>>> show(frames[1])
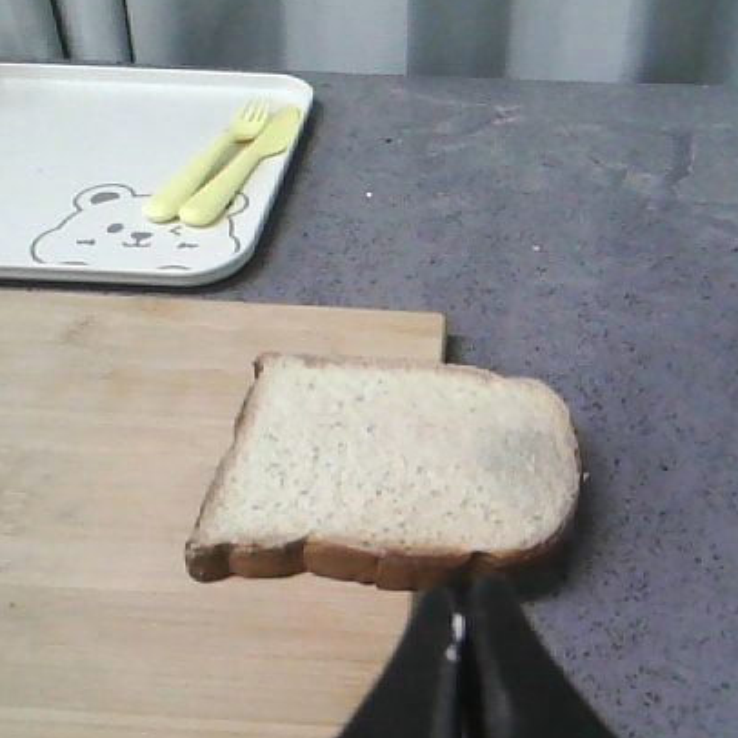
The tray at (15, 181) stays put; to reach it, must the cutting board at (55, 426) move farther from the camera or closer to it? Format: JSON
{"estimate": "farther"}

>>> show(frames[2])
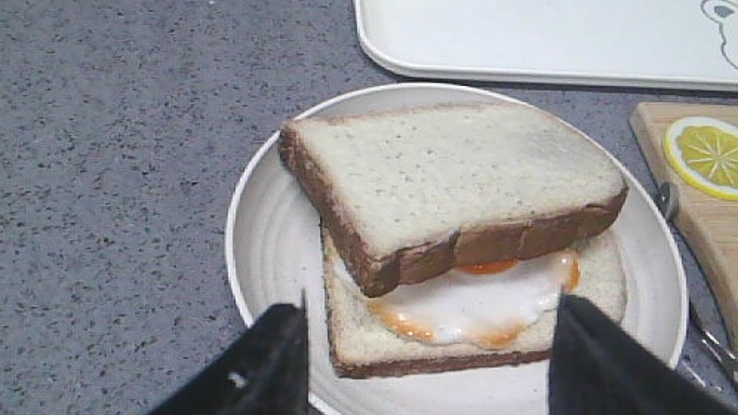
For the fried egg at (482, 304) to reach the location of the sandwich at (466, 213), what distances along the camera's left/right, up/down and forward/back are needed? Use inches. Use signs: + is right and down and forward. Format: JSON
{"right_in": -0.3, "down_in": -1.5, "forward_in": -0.5}

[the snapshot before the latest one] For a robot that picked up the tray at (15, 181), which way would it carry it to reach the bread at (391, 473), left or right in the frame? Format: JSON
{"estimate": "right"}

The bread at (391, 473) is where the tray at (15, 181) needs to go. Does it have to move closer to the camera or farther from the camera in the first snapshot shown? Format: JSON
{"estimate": "closer"}

